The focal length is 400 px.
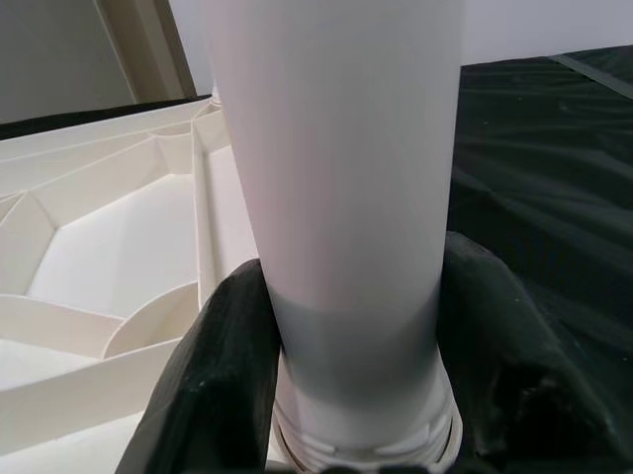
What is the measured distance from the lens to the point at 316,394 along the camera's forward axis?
8.2cm

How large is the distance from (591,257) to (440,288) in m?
0.189

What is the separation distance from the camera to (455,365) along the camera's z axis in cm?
7.2

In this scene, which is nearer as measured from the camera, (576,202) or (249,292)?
(249,292)

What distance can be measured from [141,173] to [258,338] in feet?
0.918

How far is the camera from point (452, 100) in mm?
61

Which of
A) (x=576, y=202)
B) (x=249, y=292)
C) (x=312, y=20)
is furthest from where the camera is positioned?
(x=576, y=202)

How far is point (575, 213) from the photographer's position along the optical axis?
25.4 centimetres

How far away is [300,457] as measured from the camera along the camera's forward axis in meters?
0.091

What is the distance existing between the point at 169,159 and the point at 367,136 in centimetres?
30.1

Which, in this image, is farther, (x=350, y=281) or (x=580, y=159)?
(x=580, y=159)

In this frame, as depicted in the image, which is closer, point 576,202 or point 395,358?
point 395,358

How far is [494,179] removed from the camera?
0.301m

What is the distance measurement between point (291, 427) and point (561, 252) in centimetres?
19.8

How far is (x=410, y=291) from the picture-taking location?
0.067 meters

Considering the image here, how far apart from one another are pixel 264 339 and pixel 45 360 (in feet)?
0.486

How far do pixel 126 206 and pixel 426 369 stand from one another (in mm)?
265

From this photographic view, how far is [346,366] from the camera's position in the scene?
75mm

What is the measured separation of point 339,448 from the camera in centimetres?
8.5

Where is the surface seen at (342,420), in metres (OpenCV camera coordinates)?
(0.006, 0.039, 0.082)

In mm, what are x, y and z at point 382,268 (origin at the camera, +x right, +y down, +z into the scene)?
(10, 6, 63)

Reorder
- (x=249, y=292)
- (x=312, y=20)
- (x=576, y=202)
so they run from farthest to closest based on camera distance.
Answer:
(x=576, y=202) > (x=249, y=292) > (x=312, y=20)

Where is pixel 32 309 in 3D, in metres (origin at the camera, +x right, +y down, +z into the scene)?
(-0.121, 0.033, 0.170)
